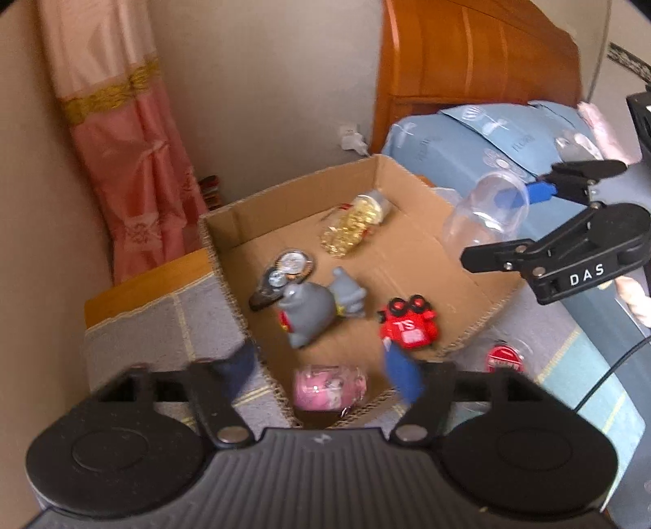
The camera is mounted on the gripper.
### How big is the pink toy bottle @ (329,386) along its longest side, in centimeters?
Looks like 5.4 centimeters.

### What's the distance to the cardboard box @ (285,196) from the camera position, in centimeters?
Approximately 34.2 centimeters.

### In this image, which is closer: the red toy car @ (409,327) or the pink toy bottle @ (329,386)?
The pink toy bottle, I think.

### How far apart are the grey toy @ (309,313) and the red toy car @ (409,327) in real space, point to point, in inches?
The distance is about 3.5 inches.

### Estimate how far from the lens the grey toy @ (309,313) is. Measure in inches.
The depth is 9.5 inches.

